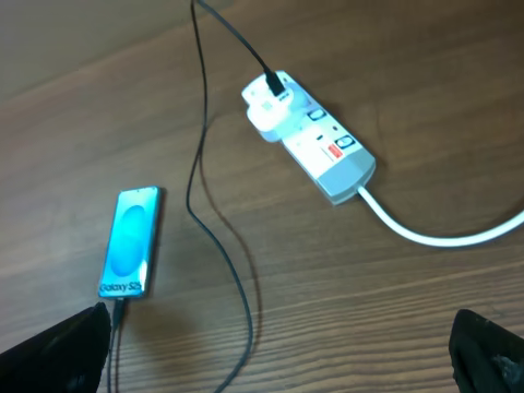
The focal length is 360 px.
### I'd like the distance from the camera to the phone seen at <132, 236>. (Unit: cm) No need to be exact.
45

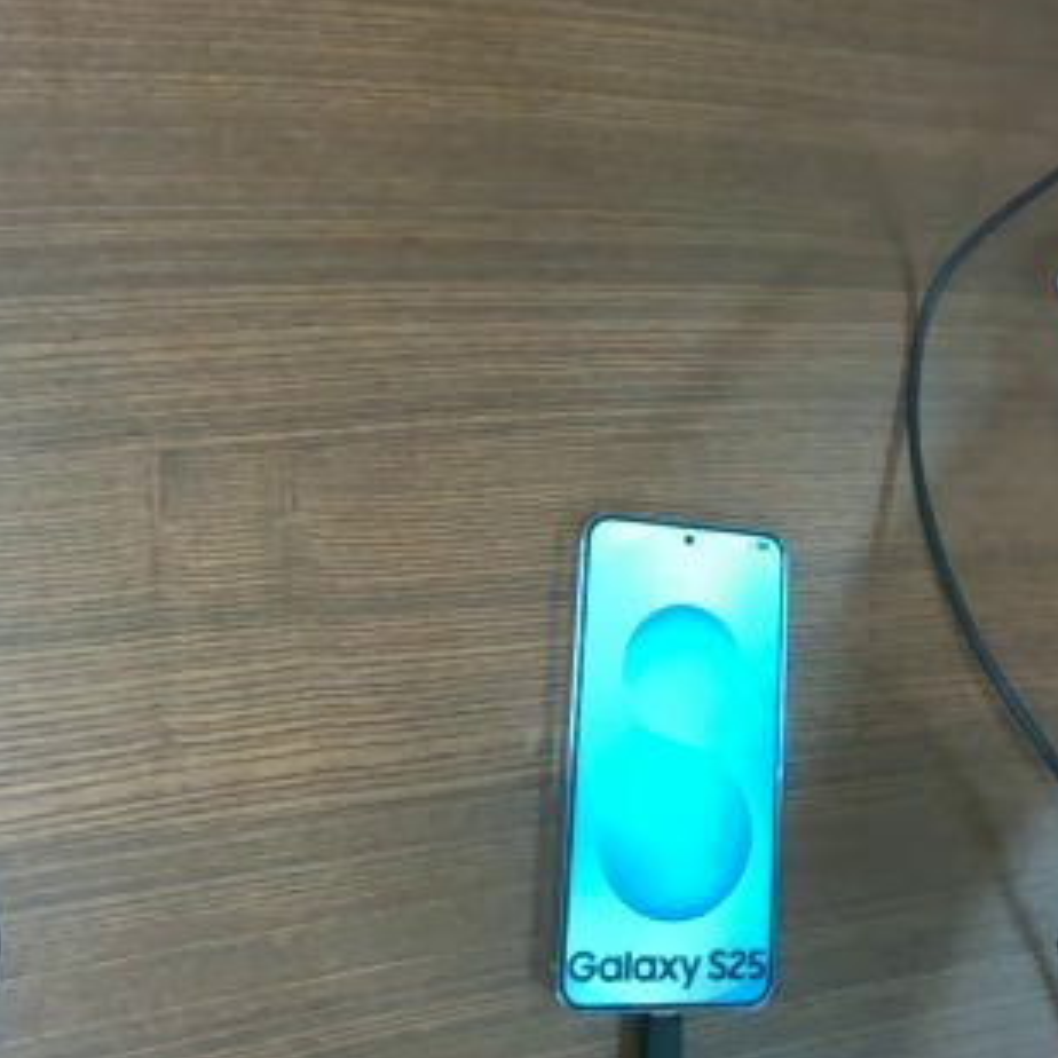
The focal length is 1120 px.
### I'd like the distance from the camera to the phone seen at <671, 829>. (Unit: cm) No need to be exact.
34

